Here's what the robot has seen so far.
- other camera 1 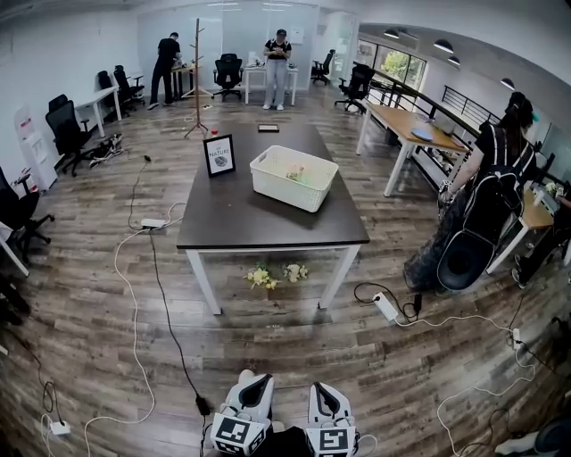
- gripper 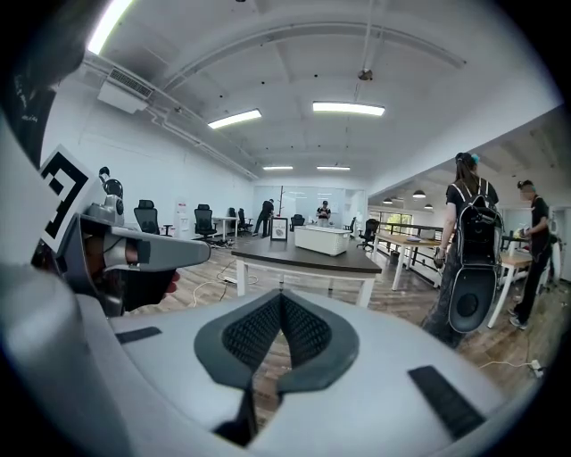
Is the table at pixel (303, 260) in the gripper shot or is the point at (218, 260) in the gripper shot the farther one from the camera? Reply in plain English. The point at (218, 260) in the gripper shot, it's more distant.
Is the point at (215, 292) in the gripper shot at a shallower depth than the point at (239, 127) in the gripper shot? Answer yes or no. yes
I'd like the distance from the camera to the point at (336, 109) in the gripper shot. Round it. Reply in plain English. Depth: 1.8 meters.
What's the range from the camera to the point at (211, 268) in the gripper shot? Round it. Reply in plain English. 2.2 meters or so.
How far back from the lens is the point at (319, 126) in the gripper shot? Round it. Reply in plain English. Its depth is about 3.5 meters.
